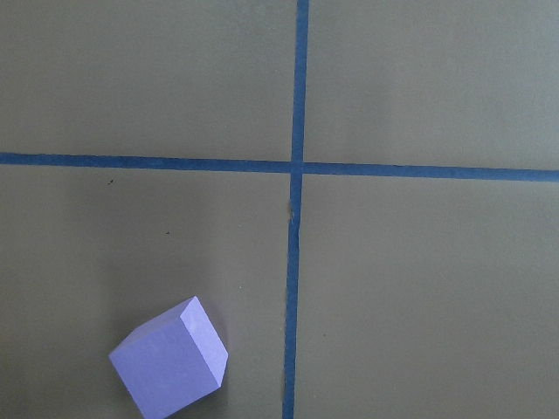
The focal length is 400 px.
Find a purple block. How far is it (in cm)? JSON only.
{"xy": [171, 357], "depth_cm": 29.2}
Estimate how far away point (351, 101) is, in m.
0.35
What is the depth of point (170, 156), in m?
0.34
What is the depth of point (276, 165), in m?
0.35
